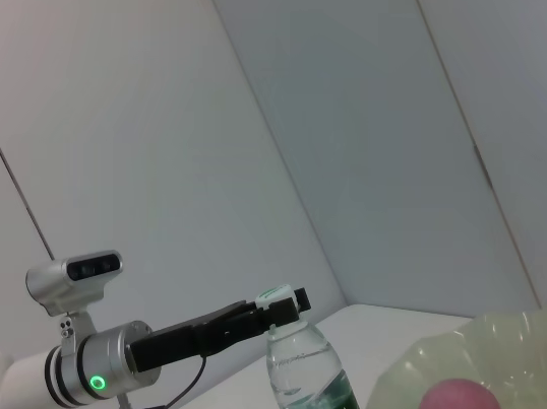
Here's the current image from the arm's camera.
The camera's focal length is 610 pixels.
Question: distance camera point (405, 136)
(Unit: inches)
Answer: 27.8 inches

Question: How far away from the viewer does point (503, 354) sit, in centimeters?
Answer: 57.4 centimeters

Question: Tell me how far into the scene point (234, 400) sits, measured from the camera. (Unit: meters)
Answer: 0.811 meters

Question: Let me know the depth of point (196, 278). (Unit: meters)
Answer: 0.911 meters

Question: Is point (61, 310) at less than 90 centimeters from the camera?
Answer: Yes

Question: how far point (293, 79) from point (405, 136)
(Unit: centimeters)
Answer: 21.4 centimeters

